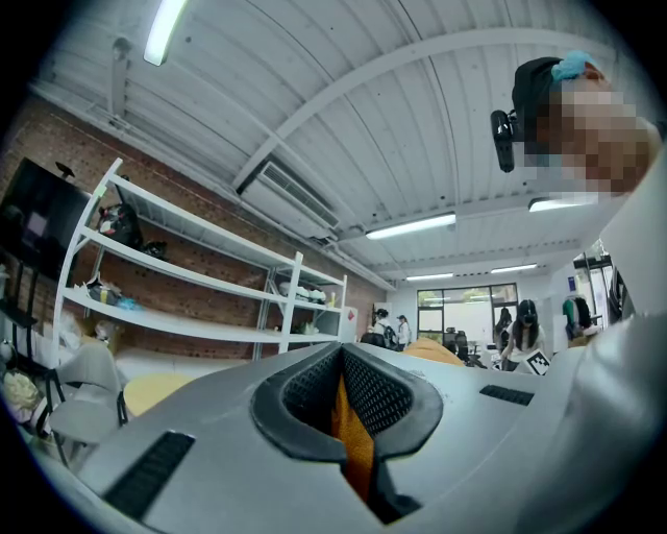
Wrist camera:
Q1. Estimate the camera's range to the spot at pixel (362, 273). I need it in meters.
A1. 3.96 m

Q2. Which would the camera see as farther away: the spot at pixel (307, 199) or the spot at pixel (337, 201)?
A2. the spot at pixel (337, 201)

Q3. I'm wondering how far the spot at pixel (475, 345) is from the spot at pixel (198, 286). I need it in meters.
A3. 6.19 m

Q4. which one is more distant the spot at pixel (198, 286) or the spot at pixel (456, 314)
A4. the spot at pixel (456, 314)

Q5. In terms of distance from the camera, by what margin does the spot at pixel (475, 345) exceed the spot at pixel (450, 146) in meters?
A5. 2.29 m

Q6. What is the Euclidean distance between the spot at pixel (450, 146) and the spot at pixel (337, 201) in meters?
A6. 1.51 m

